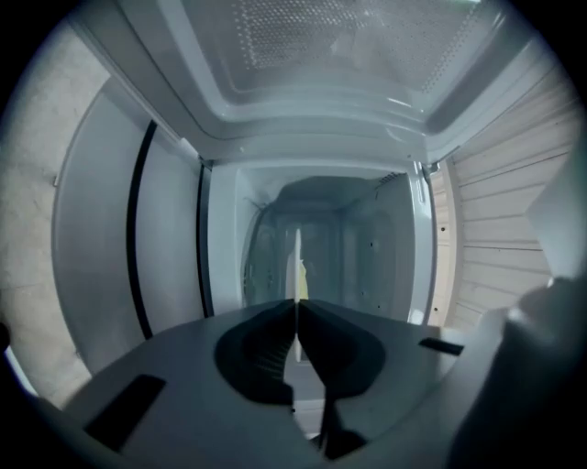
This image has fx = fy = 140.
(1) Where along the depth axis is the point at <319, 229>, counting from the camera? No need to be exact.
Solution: About 34 centimeters
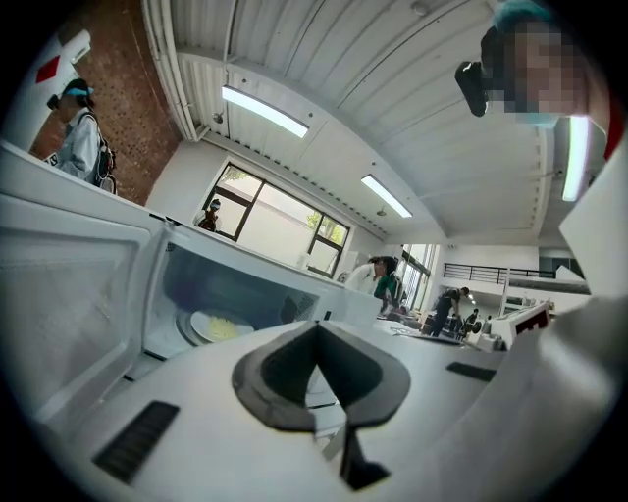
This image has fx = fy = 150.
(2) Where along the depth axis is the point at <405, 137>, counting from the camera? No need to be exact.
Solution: About 125 centimeters
